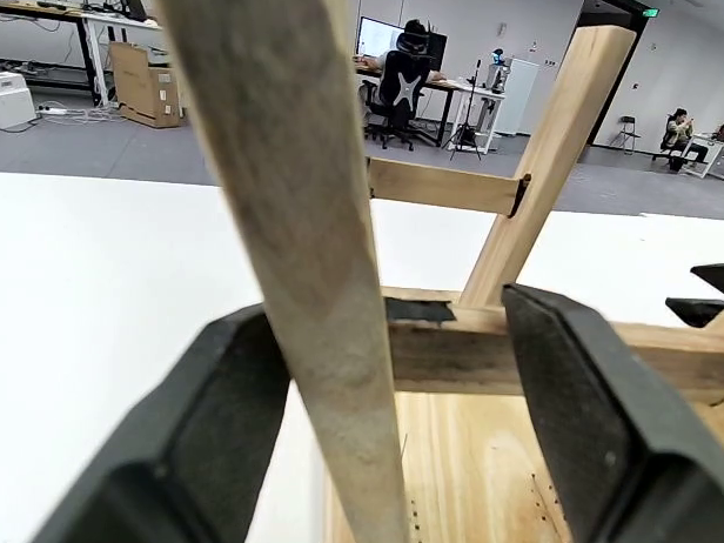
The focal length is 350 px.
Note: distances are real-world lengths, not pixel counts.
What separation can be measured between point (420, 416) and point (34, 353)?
0.246 metres

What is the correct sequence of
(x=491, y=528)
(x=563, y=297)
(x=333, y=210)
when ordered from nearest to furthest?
(x=333, y=210) → (x=563, y=297) → (x=491, y=528)

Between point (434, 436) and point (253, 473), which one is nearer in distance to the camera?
point (253, 473)

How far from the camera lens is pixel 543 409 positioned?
0.072m

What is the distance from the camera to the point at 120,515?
0.045m

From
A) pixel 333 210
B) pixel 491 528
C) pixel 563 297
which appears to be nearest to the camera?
pixel 333 210

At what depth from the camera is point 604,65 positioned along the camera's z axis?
0.156 m

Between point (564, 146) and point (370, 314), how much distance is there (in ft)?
0.544

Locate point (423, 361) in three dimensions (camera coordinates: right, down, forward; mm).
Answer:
(17, 24, 95)

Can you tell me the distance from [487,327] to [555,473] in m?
0.036

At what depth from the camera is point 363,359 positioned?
0.068 metres

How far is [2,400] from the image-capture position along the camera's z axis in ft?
0.658

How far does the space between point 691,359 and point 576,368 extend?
7.5 centimetres

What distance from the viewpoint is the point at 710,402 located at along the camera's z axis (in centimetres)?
11.5

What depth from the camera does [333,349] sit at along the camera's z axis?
0.067 m

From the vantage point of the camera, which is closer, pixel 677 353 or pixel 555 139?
pixel 677 353

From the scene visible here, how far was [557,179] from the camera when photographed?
185 mm

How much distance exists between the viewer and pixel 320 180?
5.3 centimetres

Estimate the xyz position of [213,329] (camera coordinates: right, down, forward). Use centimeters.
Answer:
(-2.9, 1.2, 7.2)

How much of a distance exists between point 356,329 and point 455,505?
17.0 centimetres

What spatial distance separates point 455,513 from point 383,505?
11.8 cm

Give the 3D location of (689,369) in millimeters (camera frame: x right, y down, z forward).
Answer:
(100, 30, 103)

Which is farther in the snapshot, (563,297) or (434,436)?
(434,436)
